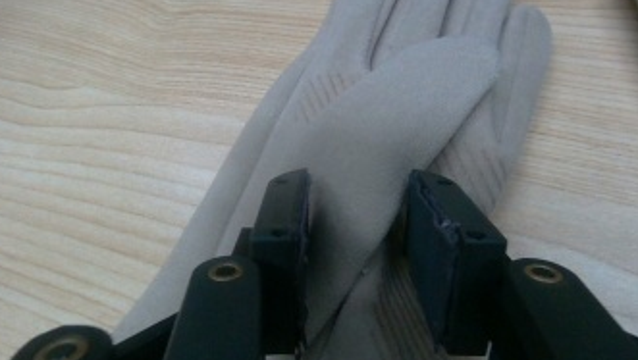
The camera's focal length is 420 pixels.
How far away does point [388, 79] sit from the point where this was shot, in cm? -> 10.0 centimetres.
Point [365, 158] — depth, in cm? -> 9.2 centimetres.
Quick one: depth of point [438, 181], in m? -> 0.087 metres.
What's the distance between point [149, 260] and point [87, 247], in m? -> 0.022 metres.
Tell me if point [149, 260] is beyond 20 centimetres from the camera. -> No.
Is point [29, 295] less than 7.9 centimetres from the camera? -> No.
